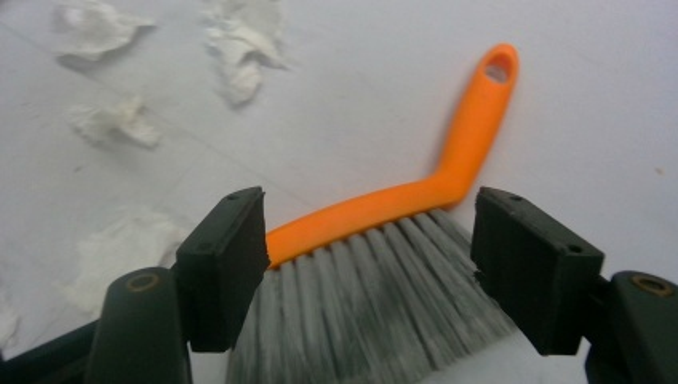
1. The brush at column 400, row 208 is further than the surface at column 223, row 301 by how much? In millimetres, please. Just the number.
89
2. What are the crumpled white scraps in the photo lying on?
They are lying on a pale, whitish surface.
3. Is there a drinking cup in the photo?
No, there isn't.
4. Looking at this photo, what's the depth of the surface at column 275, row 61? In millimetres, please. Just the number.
207
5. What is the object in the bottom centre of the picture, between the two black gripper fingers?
It is a hand brush with an orange handle and grey bristles.
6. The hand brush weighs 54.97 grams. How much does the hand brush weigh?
The hand brush weighs 54.97 grams.
